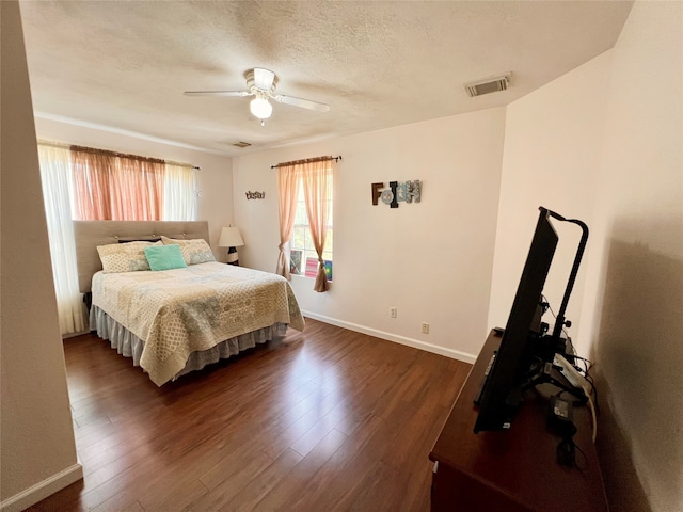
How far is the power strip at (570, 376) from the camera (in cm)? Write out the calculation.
Edge pixels: (554, 357), (590, 392)
Physical size: about 20.7 cm
Size in the image = sqrt((590 - 554)^2 + (392 - 357)^2) = 50 px
Focal length: about 270 px
Distance from the camera = focal length * physical size / size in the image = 270 * 20.7 / 50 = 111.8 cm
